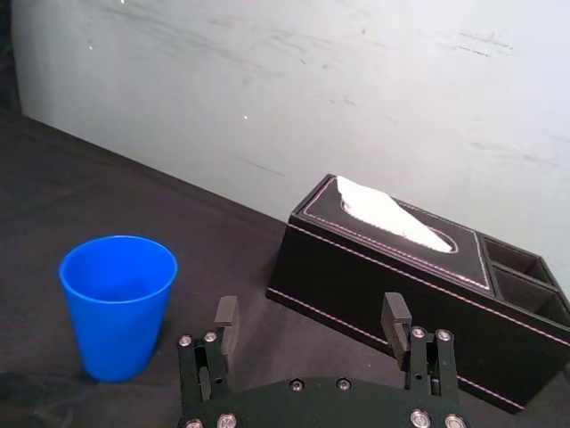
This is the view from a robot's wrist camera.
**Question:** Which of these is closer to the viewer: the spot at pixel <554, 329> or the spot at pixel <47, 263>?
1) the spot at pixel <47, 263>
2) the spot at pixel <554, 329>
**Answer:** 2

**Question:** Where along the depth axis is the spot at pixel <323, 231>, counting from the camera?
1) 0.171 meters
2) 0.287 meters
3) 0.102 meters
**Answer:** 2

**Question:** Need to know if the spot at pixel <94, 249> is further from the camera than the spot at pixel <439, 210>.
1) Yes
2) No
**Answer:** 2

